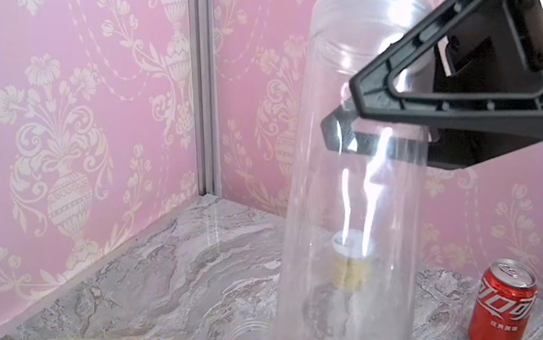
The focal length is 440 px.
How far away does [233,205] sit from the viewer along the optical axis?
3.033ft

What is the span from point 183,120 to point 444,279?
0.574 m

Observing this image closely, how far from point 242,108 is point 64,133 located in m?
0.351

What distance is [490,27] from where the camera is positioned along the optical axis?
0.564ft

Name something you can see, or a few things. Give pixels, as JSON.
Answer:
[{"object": "slim clear jar", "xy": [348, 230]}]

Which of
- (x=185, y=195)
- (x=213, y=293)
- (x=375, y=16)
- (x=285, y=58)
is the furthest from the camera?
(x=185, y=195)

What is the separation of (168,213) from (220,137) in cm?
19.4

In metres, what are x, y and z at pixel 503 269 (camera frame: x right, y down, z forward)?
(0.301, 0.121, 0.547)

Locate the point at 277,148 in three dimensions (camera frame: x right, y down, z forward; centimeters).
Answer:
(1.4, -3.9, 90.3)

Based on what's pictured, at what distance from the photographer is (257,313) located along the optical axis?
25.30 inches

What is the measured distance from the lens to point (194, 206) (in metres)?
0.918

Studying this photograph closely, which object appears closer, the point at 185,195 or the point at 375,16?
the point at 375,16

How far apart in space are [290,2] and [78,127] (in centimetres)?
40.4

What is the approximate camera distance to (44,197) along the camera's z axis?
26.29 inches

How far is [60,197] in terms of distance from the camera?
27.27 inches

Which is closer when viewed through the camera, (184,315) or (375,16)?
(375,16)

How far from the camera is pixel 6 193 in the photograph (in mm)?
618

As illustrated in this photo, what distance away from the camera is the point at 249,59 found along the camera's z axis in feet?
2.840
